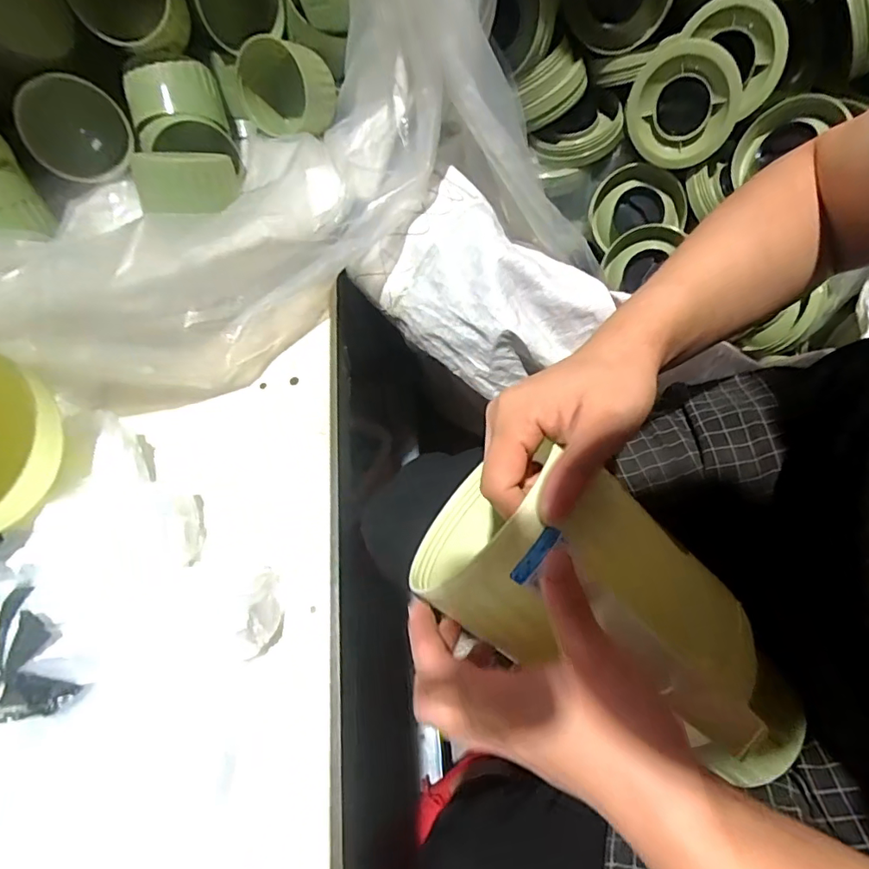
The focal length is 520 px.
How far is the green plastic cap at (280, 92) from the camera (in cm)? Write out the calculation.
Edge pixels: (237, 86), (336, 86)
Actual span ~ 11.9 cm
Span in the image = 336 - 237 = 99 px
Distance from the camera = focal length * actual span / span in the image = 520 * 11.9 / 99 = 62.5 cm
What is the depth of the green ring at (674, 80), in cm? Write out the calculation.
Edge pixels: (683, 34), (683, 169)
Actual span ~ 17.4 cm
Span in the image = 169 - 34 = 135 px
Distance from the camera = focal length * actual span / span in the image = 520 * 17.4 / 135 = 67.0 cm
